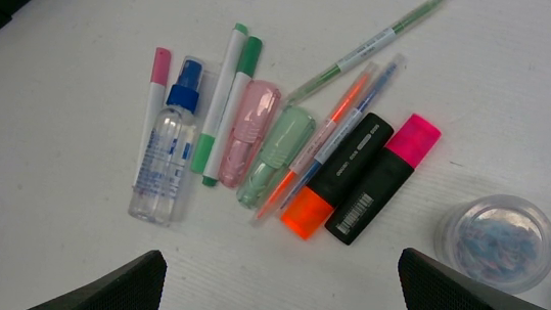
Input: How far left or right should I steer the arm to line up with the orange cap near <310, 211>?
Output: right 1.9 cm
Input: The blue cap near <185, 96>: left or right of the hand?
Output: left
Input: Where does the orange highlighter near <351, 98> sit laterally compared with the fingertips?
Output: right 5.1 cm
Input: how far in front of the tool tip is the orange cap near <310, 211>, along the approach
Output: 10.1 cm
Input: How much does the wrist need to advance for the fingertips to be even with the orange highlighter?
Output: 17.2 cm
